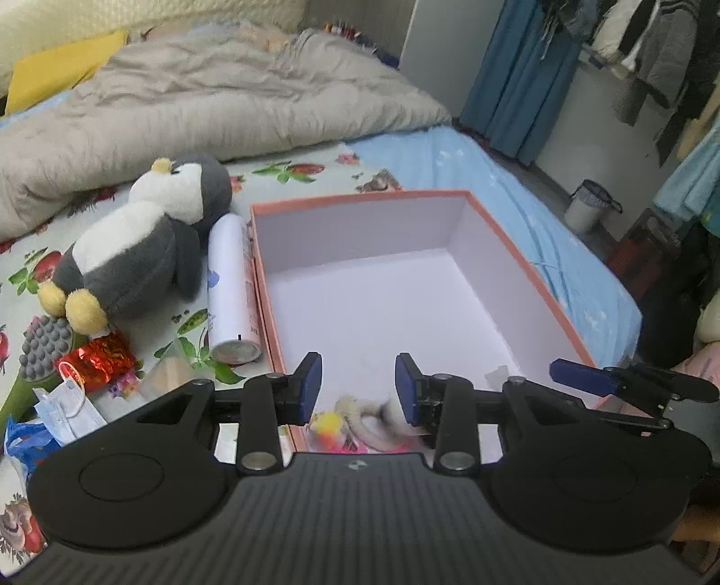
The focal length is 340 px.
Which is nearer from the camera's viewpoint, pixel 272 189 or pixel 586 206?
pixel 272 189

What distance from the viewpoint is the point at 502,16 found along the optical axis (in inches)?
60.29

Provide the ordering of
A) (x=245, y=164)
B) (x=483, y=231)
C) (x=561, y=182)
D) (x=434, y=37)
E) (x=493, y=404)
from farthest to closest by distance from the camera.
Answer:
(x=561, y=182) > (x=434, y=37) > (x=245, y=164) > (x=483, y=231) > (x=493, y=404)

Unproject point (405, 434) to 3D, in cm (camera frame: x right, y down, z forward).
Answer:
(4.9, 16.2, 33.0)

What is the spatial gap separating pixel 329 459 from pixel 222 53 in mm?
1000

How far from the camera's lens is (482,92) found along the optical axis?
1989 millimetres

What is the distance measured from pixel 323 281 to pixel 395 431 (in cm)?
22.3

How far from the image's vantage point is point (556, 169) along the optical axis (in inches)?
76.49

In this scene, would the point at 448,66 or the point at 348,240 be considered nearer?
the point at 348,240

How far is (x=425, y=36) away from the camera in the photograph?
1501mm

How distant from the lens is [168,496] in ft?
0.143

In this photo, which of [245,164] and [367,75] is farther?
[367,75]

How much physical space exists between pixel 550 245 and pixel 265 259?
55.0 centimetres

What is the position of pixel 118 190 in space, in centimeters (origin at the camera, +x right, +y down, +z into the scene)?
(-44.7, -17.0, 49.1)

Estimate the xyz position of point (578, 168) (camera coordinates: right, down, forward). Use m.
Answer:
(1.457, -0.750, 1.786)

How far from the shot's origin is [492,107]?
2.027 meters

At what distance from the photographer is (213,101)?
54.6 centimetres

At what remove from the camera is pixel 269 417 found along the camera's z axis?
3.05 inches

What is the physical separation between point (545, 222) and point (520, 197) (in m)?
0.087

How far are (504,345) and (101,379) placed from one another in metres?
0.523

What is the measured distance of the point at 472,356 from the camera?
16.55 inches

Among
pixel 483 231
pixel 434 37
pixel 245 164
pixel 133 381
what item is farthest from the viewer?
pixel 434 37

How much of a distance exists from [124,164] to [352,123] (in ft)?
1.563
